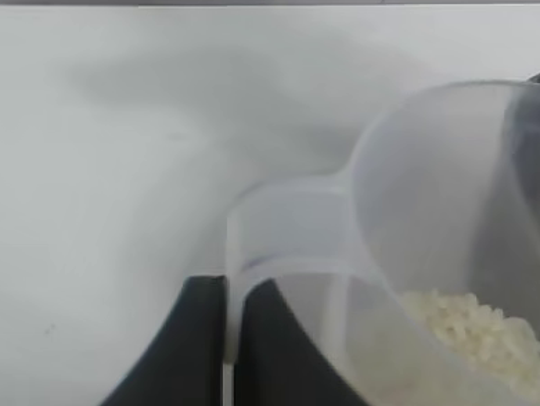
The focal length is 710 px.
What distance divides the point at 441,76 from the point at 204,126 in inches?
6.98

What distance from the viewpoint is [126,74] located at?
329mm

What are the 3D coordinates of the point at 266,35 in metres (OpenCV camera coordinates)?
(-0.002, -0.095, 0.399)

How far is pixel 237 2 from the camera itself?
0.519 metres

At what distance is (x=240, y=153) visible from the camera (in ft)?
1.031

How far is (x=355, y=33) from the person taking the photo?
436mm

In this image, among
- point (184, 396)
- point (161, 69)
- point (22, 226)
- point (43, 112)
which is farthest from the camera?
point (161, 69)

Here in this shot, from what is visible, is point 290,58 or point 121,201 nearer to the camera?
point 121,201

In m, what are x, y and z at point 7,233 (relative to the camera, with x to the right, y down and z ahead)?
(-0.089, 0.010, 0.241)

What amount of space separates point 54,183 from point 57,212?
0.015m

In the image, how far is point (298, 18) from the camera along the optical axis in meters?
0.428

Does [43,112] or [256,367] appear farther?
[43,112]

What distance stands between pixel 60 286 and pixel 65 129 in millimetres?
80

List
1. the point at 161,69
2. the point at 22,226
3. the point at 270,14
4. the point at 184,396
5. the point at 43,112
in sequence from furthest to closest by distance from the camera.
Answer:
the point at 270,14
the point at 161,69
the point at 43,112
the point at 22,226
the point at 184,396

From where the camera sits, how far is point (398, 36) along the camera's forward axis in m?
0.453

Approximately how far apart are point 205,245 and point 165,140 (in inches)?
2.34

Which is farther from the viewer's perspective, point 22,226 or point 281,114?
point 281,114

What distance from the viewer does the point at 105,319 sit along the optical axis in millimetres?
230

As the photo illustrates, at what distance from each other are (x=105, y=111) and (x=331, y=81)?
0.441ft

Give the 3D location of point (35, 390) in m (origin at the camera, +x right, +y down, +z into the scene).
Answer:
(-0.067, 0.053, 0.205)

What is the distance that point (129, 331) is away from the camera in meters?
0.230

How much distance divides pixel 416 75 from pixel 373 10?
0.075 metres

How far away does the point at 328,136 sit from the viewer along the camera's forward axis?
13.61 inches
